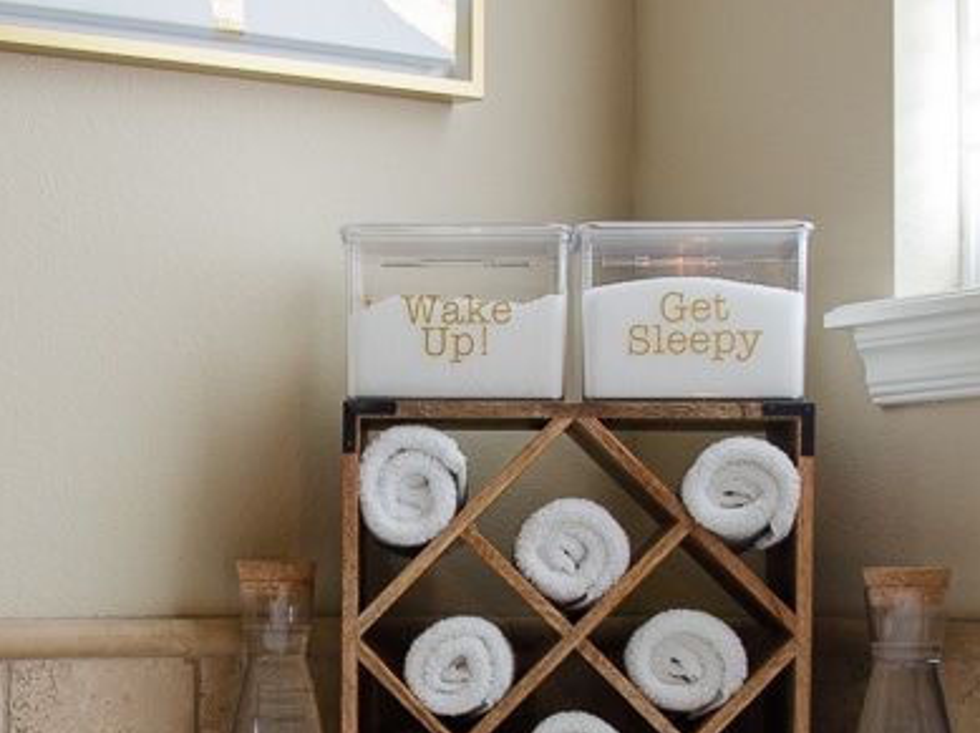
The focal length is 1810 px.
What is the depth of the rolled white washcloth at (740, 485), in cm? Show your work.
Edge pixels: (679, 491), (801, 491)
Physical size ≈ 10.7 cm
Size in pixels = 801 - 679 = 122 px
Distance from the camera = focal length · physical size / size in pixels = 1810 · 10.7 / 122 = 158.7 cm
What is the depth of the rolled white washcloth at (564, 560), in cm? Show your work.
Edge pixels: (535, 511), (609, 590)
Physical size ≈ 9.7 cm
Size in pixels = √((609 - 535)² + (590 - 511)²) = 108 px
Distance from the camera = focal length · physical size / size in pixels = 1810 · 9.7 / 108 = 162.6 cm
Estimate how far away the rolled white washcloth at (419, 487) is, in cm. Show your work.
Edge pixels: (412, 425), (412, 549)
Physical size ≈ 11.1 cm
Size in pixels = 549 - 425 = 124 px
Distance from the camera = focal length · physical size / size in pixels = 1810 · 11.1 / 124 = 162.0 cm
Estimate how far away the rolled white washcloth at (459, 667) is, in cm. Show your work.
Edge pixels: (403, 667), (514, 667)
Physical size ≈ 9.9 cm
Size in pixels = 514 - 403 = 111 px
Distance from the camera = focal length · physical size / size in pixels = 1810 · 9.9 / 111 = 161.4 cm
